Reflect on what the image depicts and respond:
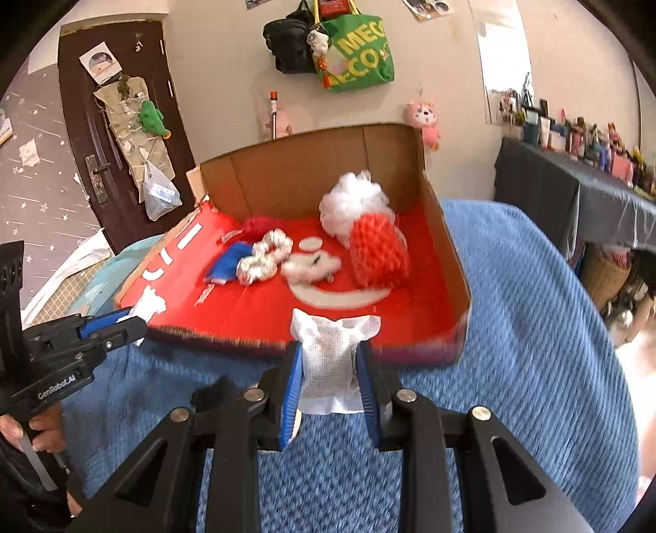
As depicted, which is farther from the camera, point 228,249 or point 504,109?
point 504,109

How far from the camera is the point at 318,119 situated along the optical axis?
3.500ft

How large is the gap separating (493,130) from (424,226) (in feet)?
3.742

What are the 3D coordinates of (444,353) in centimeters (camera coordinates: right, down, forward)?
(7.5, 4.4, 14.7)

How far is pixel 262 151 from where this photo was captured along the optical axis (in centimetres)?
32.8

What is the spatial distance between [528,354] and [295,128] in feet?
4.407

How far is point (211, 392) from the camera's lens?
15.4cm

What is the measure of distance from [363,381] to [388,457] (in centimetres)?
8.2

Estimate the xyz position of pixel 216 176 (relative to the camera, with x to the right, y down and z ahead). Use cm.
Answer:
(-19.0, -18.3, 36.5)

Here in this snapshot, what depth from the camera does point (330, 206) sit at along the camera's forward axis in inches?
11.90

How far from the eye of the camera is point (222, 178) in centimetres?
36.7

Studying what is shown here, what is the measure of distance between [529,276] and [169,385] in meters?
0.395

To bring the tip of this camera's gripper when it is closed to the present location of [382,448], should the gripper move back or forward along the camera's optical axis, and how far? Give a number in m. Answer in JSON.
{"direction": "back", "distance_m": 0.064}

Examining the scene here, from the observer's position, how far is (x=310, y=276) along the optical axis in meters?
0.253

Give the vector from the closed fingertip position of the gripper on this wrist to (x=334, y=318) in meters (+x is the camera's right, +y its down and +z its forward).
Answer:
(0.004, -0.006, 0.097)

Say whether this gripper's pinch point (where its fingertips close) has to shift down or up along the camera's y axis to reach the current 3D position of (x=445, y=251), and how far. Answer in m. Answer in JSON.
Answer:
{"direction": "up", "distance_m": 0.064}

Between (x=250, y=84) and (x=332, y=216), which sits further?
(x=250, y=84)

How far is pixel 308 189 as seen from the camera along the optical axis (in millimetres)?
360

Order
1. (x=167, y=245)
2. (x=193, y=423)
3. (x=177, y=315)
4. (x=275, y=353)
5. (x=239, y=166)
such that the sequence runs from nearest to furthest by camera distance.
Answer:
1. (x=193, y=423)
2. (x=275, y=353)
3. (x=177, y=315)
4. (x=167, y=245)
5. (x=239, y=166)

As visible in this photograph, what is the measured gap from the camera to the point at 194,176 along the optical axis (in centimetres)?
34.9

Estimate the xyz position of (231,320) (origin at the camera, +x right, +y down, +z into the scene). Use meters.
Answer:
(-0.101, 0.037, 0.244)

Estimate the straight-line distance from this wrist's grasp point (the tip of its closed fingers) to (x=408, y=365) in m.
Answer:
0.078

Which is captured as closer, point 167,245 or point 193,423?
point 193,423

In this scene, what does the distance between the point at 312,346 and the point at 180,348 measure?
0.625 feet

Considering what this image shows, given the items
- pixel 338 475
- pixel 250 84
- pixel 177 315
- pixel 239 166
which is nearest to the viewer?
pixel 338 475

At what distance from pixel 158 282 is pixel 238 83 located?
51.49 inches

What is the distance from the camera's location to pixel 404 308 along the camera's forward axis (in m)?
0.220
